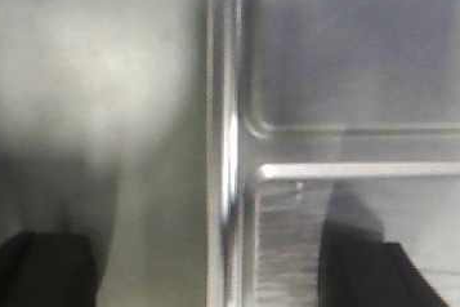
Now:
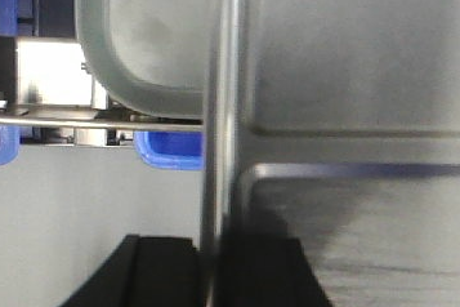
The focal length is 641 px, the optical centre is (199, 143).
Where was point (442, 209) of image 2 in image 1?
[455, 208]
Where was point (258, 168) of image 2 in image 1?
[263, 171]
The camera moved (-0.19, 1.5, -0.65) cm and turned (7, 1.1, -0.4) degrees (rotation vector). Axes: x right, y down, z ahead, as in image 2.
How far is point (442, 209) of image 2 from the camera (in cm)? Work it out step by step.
In image 1: (455, 208)
Lens distortion: small
With the camera's turn undone = (455, 208) rotated by (-7, -1.1, 0.4) degrees = (445, 290)
Disparity in y = 290 − 209 = 81 px
Pixels from centre = 290 − 143 = 147 px
Depth = (focal length × move down − pixels from centre × move ahead) ÷ disparity = (641 × 1.5 − 147 × (-0.65)) ÷ 81 = (961.5 − (-95.55)) ÷ 81 = 1057.05 ÷ 81 = 13.0 cm
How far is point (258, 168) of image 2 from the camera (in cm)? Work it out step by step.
In image 1: (263, 171)
Lens distortion: small
With the camera's turn undone = (263, 171) rotated by (-7, -1.1, 0.4) degrees = (251, 251)
Disparity in y = 251 − 168 = 83 px
Pixels from centre = 251 − 143 = 108 px
Depth = (focal length × move down − pixels from centre × move ahead) ÷ disparity = (641 × 1.5 − 108 × (-0.65)) ÷ 83 = (961.5 − (-70.2)) ÷ 83 = 1031.7 ÷ 83 = 12.4 cm
